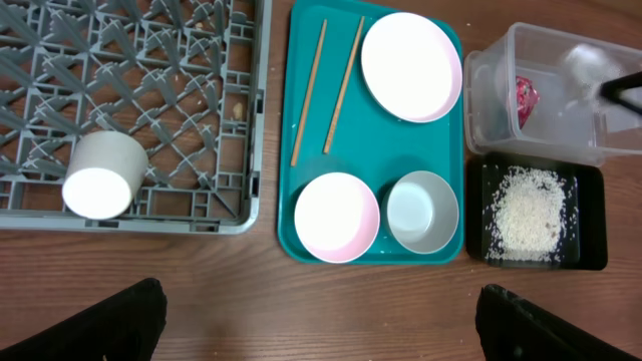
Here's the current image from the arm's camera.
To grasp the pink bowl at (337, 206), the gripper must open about 119 millimeters.
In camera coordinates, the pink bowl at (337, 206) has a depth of 464 millimeters.
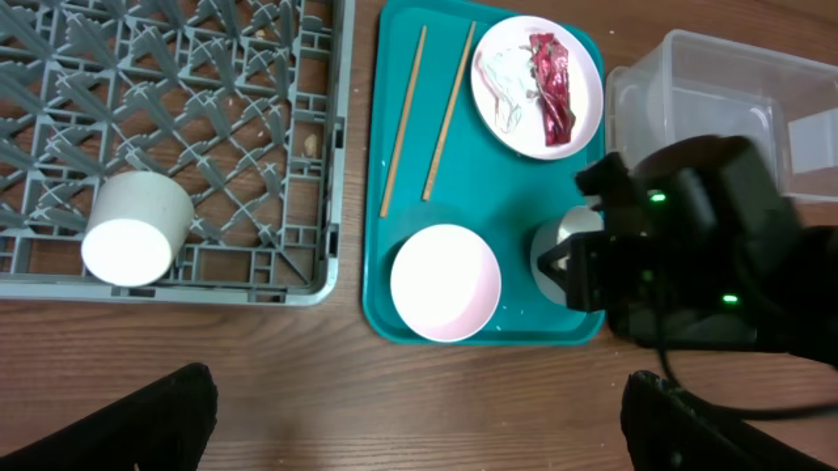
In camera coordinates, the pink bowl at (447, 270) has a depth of 464 millimeters.
